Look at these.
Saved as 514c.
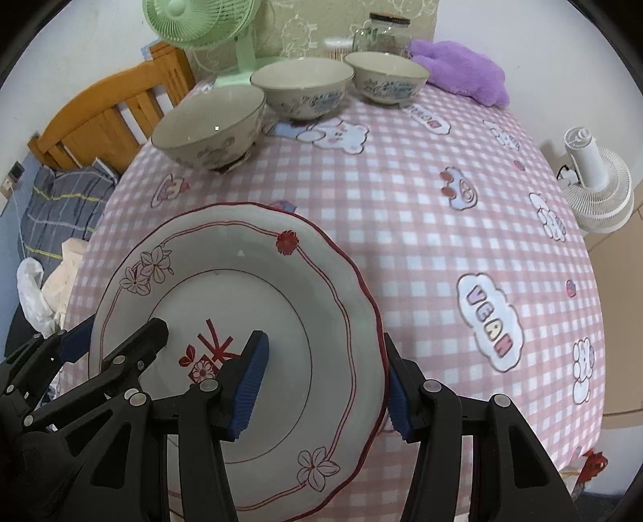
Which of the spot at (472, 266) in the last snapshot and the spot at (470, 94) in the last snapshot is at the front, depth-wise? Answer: spot at (472, 266) in the last snapshot
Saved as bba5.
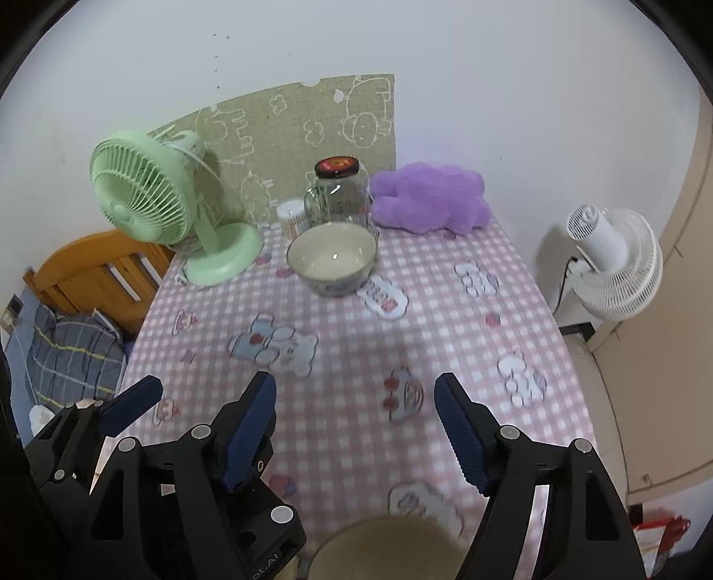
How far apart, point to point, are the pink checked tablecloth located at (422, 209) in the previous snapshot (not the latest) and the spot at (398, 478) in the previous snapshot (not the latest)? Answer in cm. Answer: 23.7
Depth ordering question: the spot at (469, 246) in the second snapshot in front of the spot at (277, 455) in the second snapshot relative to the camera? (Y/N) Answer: N
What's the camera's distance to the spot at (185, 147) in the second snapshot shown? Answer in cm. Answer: 32.5
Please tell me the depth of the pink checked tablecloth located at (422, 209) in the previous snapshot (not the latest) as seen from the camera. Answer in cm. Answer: 22.0
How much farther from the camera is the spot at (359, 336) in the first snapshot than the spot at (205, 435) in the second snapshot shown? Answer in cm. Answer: 2.8
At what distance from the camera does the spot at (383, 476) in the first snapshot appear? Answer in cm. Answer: 13.3
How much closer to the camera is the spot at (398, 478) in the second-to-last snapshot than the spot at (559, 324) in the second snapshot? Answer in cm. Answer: 88.0
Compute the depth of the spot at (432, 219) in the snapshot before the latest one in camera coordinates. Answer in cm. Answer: 21.6
